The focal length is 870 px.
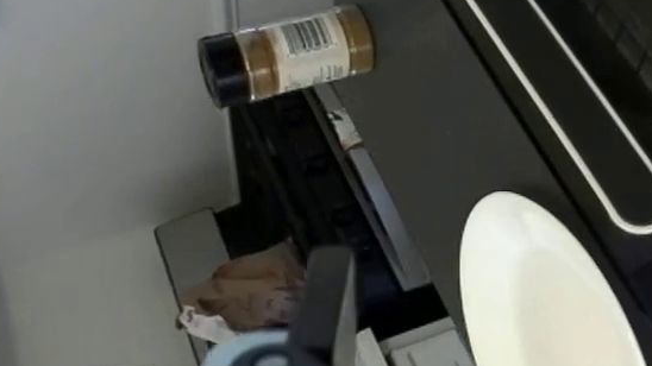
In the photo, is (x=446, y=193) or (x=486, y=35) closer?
(x=486, y=35)

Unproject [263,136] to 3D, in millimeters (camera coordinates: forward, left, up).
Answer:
(1973, 135, 105)

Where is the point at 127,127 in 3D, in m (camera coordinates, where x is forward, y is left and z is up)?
(2.218, 0.480, 0.137)

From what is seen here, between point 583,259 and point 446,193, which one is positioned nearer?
point 583,259

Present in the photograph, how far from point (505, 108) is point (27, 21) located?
1.68 meters

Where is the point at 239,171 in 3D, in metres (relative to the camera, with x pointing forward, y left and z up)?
(2.277, 0.215, 0.029)

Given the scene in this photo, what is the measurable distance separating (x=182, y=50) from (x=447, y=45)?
173.6 centimetres

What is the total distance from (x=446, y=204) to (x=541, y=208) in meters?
0.15

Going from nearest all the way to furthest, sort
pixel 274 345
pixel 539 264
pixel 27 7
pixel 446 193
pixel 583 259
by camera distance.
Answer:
pixel 274 345
pixel 583 259
pixel 539 264
pixel 446 193
pixel 27 7

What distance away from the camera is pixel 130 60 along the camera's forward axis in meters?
2.06

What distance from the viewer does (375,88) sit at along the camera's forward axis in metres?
0.56

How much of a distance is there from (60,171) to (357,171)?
0.85 metres

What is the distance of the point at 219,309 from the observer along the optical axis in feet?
5.84

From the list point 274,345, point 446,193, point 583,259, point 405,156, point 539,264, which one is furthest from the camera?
point 405,156

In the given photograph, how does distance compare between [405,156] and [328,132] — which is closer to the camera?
[405,156]

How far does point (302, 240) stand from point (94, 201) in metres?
0.80

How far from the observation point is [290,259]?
1.82 metres

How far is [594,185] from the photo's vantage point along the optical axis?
0.32m

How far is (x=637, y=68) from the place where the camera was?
15.94 inches

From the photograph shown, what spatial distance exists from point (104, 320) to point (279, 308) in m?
0.69

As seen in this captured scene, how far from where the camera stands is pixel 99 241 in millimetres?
2474

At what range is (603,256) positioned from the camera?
0.34 metres

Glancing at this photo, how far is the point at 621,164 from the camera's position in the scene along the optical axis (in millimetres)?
322
